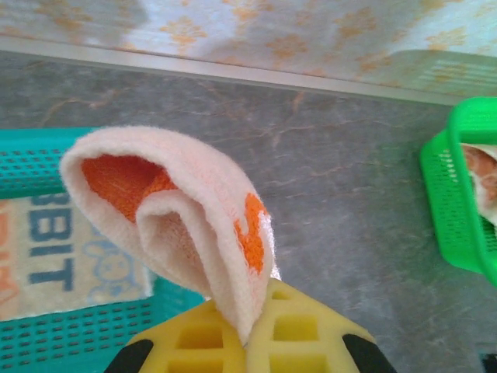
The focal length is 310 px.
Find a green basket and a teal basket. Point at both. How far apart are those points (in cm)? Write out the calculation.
Green basket: pixel (454, 210), depth ~ 42.4 cm
Teal basket: pixel (46, 342), depth ~ 31.9 cm
Difference in the image plane ~ 52.0 cm
Depth difference = 42.4 - 31.9 = 10.5 cm
Total distance = sqrt(difference in the image plane**2 + depth difference**2) = sqrt(52.0**2 + 10.5**2) = 53.0 cm
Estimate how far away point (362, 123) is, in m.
0.480
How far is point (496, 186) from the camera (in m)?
0.479
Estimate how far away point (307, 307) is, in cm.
7.2
